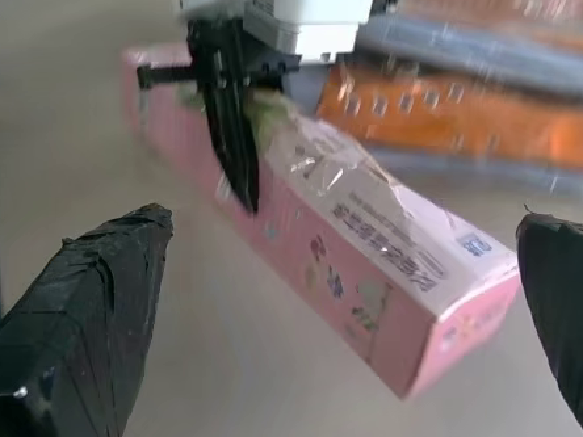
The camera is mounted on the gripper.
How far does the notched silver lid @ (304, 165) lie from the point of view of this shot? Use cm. No notched silver lid in view.
Give a pixel on the box, and its distance along the optical axis in cm. (388, 268), 20.1 cm
Give me the range from the camera to the spot at (256, 145). Use cm. 25.4 cm.
